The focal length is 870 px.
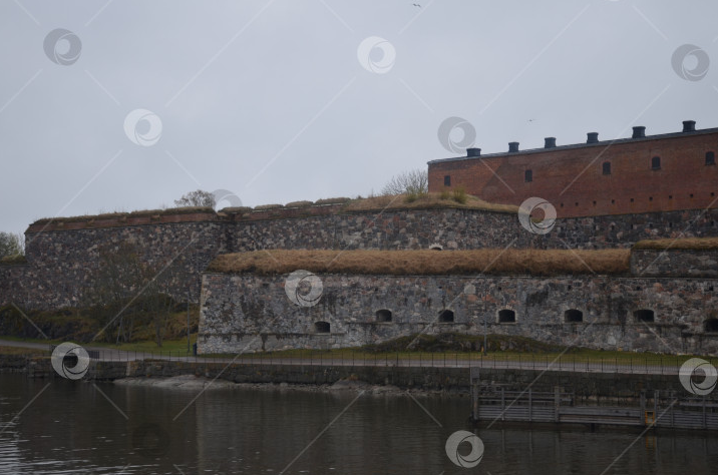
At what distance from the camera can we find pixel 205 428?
86.0 feet

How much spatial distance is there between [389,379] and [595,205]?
82.1 ft

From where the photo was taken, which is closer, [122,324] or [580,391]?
[580,391]

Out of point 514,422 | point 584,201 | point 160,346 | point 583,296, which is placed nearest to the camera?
point 514,422

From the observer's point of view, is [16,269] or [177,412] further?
[16,269]

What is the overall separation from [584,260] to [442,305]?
623 centimetres

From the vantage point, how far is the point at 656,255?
34.8 metres

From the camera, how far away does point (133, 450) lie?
23.3m

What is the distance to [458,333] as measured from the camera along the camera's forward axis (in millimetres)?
36701

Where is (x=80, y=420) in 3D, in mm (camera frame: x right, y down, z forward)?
(-8938, 5877, 27988)

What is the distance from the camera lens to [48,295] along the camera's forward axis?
2149 inches

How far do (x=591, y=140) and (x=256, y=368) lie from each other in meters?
29.9

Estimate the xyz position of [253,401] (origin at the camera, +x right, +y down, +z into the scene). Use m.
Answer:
(-3.80, 5.89, 31.31)

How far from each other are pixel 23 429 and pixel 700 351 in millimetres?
24290

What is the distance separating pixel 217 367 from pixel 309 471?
53.0ft

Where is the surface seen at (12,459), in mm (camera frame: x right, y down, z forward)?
(-8884, 5695, 22361)

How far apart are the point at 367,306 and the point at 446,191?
10061 mm

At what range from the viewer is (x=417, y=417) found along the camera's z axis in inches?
1074

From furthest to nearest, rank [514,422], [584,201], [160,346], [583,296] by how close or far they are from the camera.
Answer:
[584,201], [160,346], [583,296], [514,422]

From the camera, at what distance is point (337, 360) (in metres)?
35.4

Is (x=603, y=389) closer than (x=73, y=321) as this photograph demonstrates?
Yes

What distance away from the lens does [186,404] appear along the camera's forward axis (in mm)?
30811

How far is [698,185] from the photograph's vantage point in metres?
49.8
